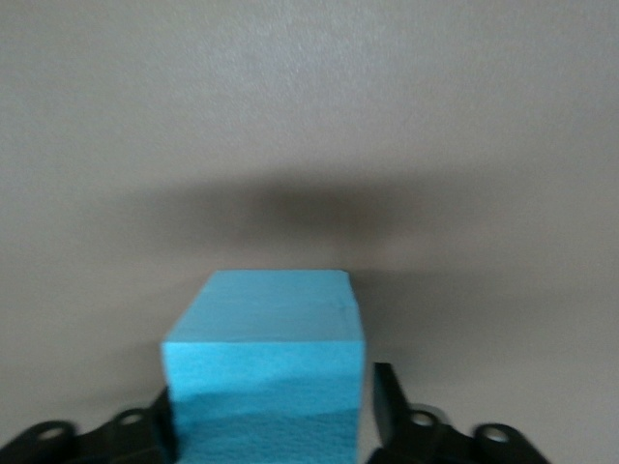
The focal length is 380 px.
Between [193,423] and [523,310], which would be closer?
[193,423]

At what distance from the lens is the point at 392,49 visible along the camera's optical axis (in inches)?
5.76

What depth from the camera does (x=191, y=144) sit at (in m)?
0.154

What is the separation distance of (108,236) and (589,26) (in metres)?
0.215

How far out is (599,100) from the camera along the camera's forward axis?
0.503 feet

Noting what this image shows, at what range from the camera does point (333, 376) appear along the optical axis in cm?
11.5

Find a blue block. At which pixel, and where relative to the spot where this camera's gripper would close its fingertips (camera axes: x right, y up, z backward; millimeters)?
[266,372], offset (-4, 20, 50)

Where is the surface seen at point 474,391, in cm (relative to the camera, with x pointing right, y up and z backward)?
(8.3, -8.0, -19.1)

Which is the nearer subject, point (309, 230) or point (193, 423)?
point (193, 423)

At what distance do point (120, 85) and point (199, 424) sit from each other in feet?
0.426

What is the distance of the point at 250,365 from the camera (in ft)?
0.374

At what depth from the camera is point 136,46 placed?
14.4cm

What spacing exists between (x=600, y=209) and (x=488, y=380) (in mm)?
97

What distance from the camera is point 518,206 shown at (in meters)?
0.165

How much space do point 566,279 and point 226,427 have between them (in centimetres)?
16.3

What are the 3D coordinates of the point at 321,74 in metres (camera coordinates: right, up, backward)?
(0.004, 0.064, -0.148)

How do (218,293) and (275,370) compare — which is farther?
(218,293)

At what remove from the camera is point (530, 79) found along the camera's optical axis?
15.0 cm
